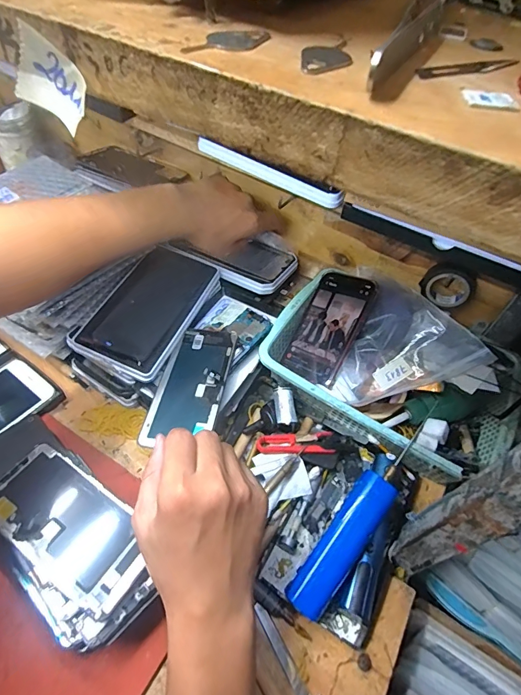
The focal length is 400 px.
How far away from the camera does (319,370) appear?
1.517 feet

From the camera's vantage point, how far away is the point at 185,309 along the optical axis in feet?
1.594

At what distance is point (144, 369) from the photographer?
0.431 metres

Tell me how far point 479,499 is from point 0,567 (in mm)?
398

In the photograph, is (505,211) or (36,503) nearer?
(505,211)

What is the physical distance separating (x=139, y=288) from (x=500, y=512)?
430 millimetres

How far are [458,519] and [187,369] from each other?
0.293m

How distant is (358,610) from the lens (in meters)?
0.353

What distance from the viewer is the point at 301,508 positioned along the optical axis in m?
0.414

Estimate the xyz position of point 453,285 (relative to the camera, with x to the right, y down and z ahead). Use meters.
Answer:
(0.225, -0.073, 0.469)

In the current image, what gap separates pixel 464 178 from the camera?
85mm

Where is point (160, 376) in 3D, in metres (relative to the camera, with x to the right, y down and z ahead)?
(-0.112, 0.032, 0.451)

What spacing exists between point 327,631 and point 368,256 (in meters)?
0.404

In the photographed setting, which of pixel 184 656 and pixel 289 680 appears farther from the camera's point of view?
pixel 289 680

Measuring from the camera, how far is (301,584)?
35.4 cm

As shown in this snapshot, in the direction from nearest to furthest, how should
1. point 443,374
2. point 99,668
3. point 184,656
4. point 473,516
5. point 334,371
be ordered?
1. point 184,656
2. point 473,516
3. point 99,668
4. point 443,374
5. point 334,371

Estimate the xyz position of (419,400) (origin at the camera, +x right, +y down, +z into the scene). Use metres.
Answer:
(0.178, 0.059, 0.455)

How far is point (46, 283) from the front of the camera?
0.334m

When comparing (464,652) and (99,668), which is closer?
(99,668)

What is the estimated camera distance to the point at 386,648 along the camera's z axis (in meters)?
0.360

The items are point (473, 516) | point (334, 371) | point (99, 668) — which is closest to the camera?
point (473, 516)

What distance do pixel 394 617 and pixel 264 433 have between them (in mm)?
205

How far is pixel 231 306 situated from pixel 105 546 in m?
0.294
